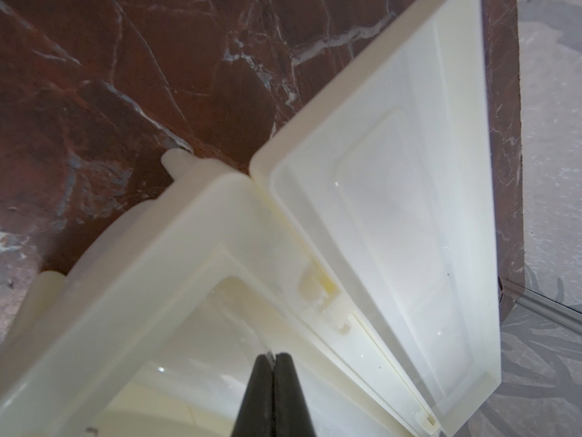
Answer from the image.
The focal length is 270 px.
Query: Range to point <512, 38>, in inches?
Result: Around 10.2 inches
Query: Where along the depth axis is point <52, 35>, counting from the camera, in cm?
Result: Around 8.9 centimeters
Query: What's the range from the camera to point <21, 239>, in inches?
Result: Around 4.0 inches
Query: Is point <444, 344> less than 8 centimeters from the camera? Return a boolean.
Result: False
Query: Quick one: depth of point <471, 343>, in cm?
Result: Around 21.0 centimeters
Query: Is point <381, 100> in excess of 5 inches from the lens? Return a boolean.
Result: False
